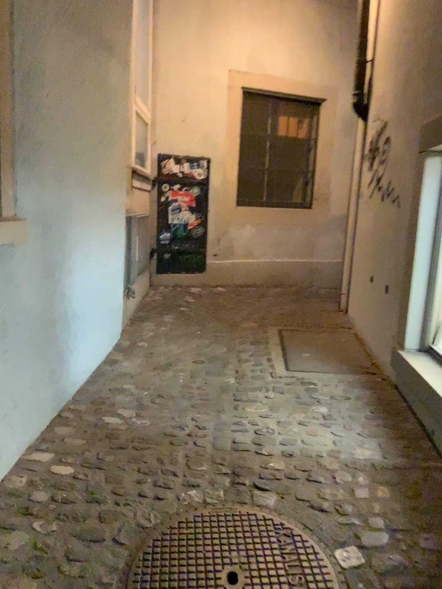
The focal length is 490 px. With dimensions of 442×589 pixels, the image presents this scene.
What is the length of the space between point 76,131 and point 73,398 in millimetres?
1445

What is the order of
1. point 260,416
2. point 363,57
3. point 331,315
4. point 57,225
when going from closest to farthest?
point 57,225, point 260,416, point 363,57, point 331,315

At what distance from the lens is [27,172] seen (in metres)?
2.05

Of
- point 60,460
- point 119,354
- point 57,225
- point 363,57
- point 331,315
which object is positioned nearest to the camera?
point 60,460

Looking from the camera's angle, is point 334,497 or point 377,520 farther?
point 334,497

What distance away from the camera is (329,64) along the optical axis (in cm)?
444

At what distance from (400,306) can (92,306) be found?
1873 mm

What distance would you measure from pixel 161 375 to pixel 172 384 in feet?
0.48

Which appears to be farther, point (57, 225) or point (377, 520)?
point (57, 225)

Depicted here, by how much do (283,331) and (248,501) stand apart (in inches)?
85.3

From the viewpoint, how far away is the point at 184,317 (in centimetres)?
434

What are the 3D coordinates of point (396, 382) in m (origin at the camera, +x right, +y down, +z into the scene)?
(1.06, 0.57, 2.94)

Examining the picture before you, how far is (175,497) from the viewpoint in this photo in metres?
1.97

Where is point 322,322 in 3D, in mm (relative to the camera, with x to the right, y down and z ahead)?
(901, 301, 4293)

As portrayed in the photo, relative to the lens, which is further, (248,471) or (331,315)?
(331,315)

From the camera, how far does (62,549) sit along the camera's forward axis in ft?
5.41

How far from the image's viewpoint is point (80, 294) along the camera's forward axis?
2.79 meters

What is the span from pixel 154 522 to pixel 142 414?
81 centimetres

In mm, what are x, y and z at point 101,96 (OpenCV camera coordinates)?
(-718, -1157, 2941)

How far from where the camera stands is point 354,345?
3721 millimetres

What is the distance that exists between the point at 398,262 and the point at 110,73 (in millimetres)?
2160

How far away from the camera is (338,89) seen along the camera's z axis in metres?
4.50

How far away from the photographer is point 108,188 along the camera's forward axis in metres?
3.14
